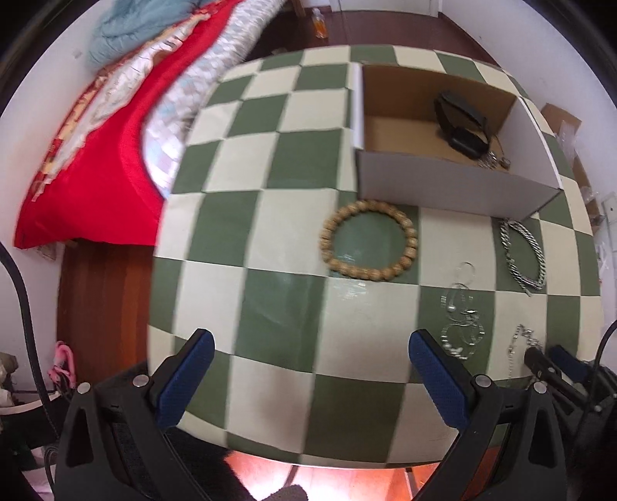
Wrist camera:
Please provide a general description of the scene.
A rounded table with a green and white checkered surface holds an open cardboard box and several pieces of jewellery, including a ring of tan beads and silver-coloured chains. Red and patterned bedding is visible in the upper left, beside a reddish-brown floor. Dark gripper parts with blue pads appear along the lower edge of the view.
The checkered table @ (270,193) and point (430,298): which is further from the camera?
the checkered table @ (270,193)
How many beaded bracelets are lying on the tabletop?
There is one beaded bracelet on the tabletop.
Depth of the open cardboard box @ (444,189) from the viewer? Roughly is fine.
Somewhere near 0.15 m.
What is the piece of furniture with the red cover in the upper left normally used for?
It appears to be a bed, which is normally used for sleeping and resting.
